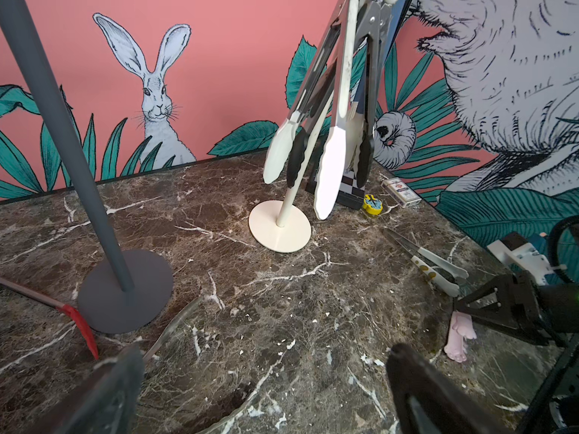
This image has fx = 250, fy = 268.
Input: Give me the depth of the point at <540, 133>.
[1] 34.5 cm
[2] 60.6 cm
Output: 2
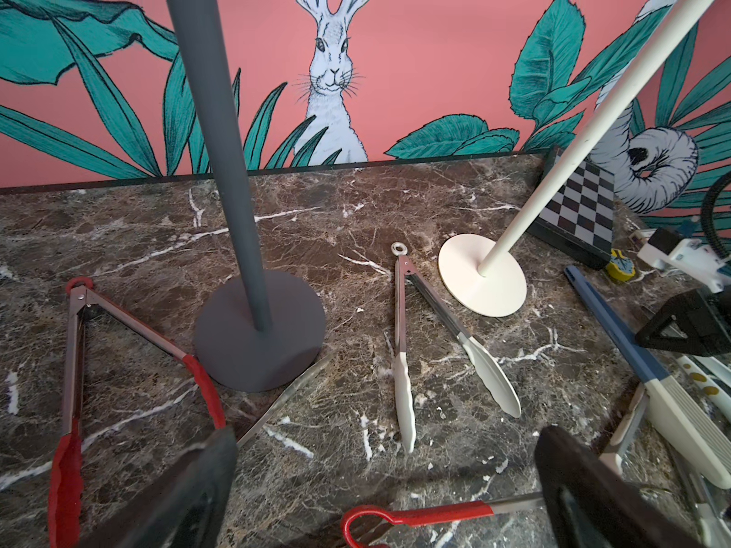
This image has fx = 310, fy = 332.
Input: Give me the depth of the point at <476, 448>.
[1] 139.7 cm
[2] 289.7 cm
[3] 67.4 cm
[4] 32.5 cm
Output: 4
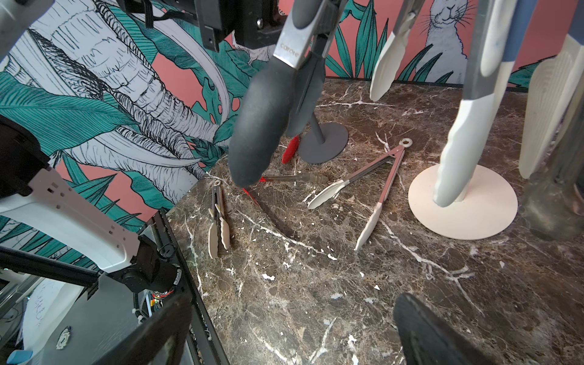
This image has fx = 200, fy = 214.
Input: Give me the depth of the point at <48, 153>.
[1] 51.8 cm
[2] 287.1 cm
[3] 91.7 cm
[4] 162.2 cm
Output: 1
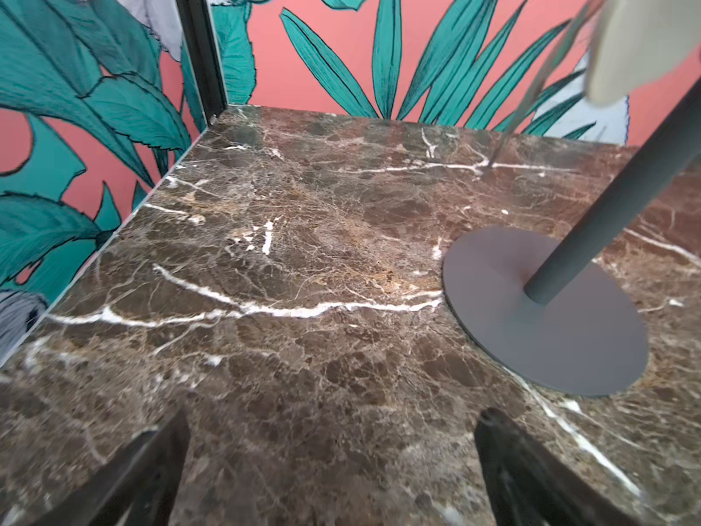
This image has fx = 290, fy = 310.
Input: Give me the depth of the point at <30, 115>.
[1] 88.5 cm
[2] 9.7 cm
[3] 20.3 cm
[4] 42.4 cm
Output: 3
